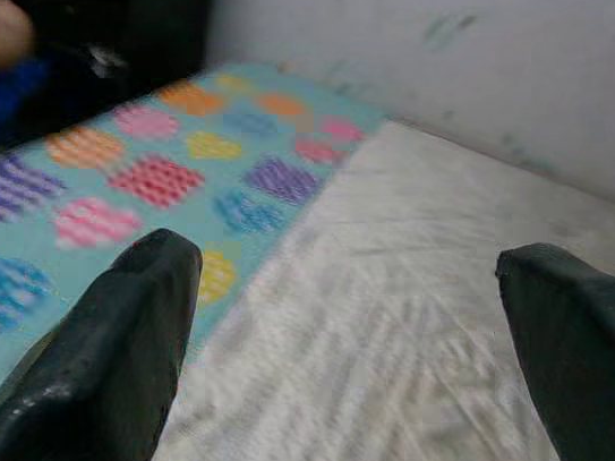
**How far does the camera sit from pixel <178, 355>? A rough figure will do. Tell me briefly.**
From the lens, pixel <178, 355> is about 0.09 m away.

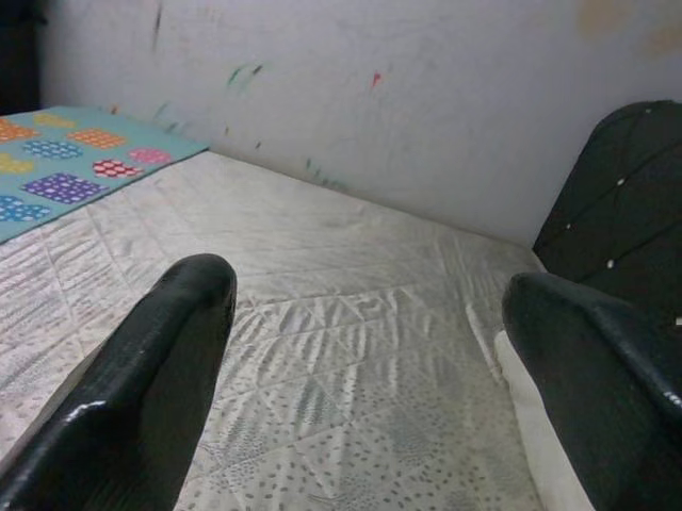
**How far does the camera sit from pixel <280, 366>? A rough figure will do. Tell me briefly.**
From the lens, pixel <280, 366> is about 0.66 m away.

